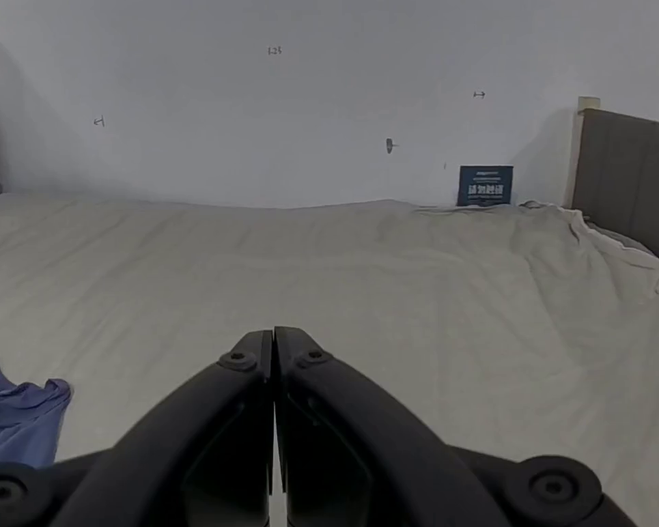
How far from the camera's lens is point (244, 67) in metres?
1.020

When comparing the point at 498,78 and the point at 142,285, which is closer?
the point at 142,285

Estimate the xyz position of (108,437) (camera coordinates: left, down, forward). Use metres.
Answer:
(0.245, 0.220, 0.387)

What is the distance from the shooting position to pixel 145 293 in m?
0.661

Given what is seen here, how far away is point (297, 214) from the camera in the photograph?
1.077 m

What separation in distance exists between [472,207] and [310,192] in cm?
49.1

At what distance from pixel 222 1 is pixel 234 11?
51 millimetres

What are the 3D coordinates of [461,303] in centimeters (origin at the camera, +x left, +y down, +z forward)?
(-22.4, 7.5, 65.1)

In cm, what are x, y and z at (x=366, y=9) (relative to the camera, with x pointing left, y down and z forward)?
(-12.4, -70.3, 93.1)

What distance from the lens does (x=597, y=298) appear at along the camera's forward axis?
1.986ft

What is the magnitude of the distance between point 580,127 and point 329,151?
0.782m

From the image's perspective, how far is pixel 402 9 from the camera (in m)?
0.926

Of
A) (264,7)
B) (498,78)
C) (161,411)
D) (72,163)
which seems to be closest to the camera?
(161,411)

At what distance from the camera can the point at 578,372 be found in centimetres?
47.3

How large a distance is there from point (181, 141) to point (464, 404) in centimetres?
108.6

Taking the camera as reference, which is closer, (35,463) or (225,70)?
(35,463)

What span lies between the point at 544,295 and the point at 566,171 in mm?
699

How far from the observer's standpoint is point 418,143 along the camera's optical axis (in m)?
1.102

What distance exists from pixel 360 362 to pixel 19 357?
1.648 ft

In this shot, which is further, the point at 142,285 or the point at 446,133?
the point at 446,133

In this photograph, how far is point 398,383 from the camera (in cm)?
50.2

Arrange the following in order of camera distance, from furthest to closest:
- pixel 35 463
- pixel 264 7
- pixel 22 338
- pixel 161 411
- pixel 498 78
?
1. pixel 498 78
2. pixel 264 7
3. pixel 22 338
4. pixel 35 463
5. pixel 161 411

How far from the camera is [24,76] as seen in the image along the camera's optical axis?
104.6cm
